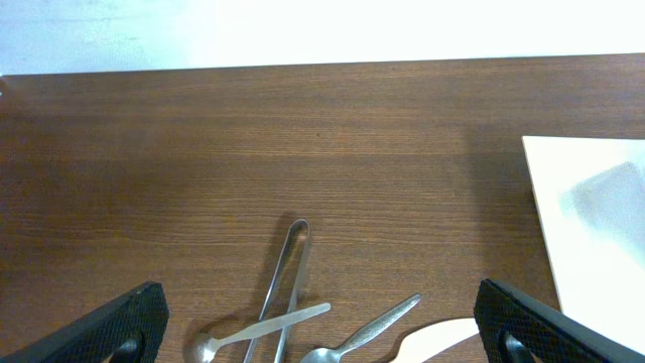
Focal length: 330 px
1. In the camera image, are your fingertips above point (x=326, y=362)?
yes
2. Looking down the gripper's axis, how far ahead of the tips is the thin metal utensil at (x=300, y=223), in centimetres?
21.7
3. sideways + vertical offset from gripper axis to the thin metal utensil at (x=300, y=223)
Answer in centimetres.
2.4 to the left, 11.6 down
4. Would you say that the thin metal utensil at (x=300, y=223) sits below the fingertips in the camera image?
no
